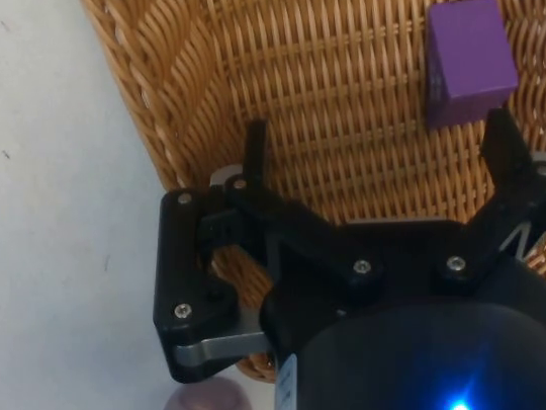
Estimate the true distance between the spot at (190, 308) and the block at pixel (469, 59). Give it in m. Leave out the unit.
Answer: 0.187
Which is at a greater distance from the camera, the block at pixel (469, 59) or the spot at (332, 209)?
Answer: spot at (332, 209)
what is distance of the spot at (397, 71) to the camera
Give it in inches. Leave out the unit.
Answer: 11.4
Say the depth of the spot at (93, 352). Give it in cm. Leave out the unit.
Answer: 41.0
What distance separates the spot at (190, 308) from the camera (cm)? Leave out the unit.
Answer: 14.3
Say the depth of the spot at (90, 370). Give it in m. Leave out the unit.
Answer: 0.421
